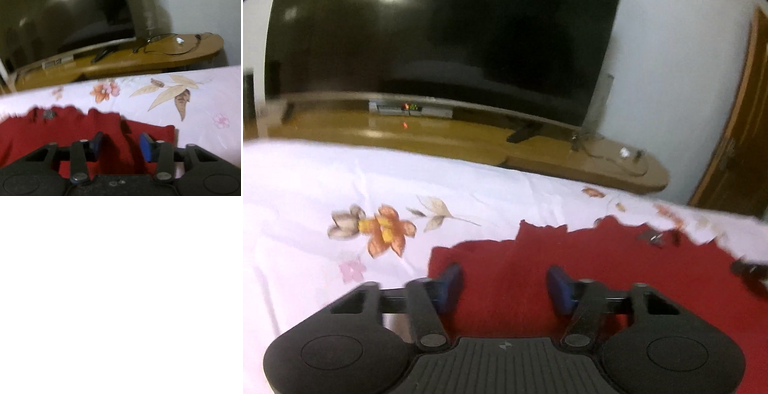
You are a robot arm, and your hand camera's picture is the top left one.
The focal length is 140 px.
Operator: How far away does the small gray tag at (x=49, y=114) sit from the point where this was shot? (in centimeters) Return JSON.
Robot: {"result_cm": 24.4}
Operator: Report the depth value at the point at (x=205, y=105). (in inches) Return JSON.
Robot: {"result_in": 7.4}
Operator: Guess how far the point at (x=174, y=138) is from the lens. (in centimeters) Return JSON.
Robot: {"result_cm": 16.1}
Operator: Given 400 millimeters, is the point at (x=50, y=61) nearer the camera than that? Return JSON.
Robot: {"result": false}
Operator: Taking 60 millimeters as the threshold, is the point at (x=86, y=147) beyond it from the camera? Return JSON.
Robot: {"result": true}
